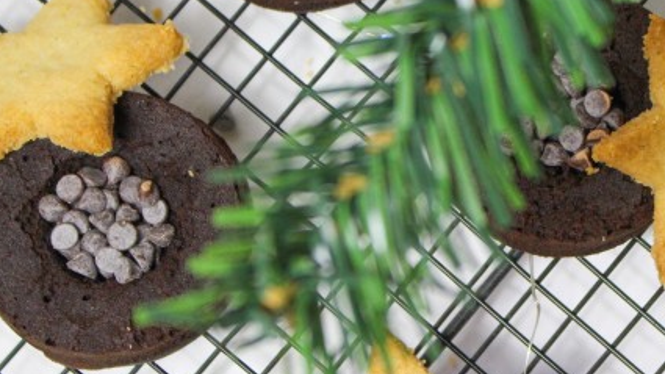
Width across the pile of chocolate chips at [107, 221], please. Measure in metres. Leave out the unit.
0.030
